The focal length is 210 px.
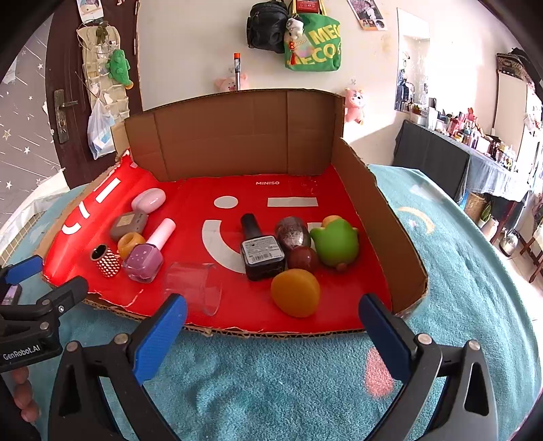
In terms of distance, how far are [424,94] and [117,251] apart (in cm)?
185.1

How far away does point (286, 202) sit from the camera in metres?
0.271

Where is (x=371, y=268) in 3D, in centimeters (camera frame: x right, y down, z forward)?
(8.2, 2.7, 15.7)

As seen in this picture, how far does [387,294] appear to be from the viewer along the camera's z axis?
132 mm

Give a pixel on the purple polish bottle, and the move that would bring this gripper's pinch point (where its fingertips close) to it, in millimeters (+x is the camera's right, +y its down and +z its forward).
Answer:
[144,261], offset (-118, -13, 35)

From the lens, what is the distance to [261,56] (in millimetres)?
896

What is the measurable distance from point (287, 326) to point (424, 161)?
136.4cm

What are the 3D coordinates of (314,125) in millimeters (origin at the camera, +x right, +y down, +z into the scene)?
(61, -160, 267)

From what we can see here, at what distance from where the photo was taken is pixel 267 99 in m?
0.245

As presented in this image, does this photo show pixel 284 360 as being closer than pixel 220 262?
Yes

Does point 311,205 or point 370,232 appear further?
point 311,205

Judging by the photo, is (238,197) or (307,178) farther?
(307,178)

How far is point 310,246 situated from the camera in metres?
0.184

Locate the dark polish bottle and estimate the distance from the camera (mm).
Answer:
[260,251], 174 mm

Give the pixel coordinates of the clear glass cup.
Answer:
(193, 288)

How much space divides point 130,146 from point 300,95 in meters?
0.301

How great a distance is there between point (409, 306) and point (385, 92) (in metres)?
1.534

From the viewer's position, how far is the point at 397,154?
4.144ft

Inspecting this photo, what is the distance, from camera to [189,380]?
0.367 ft

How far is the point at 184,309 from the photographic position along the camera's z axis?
0.103 m
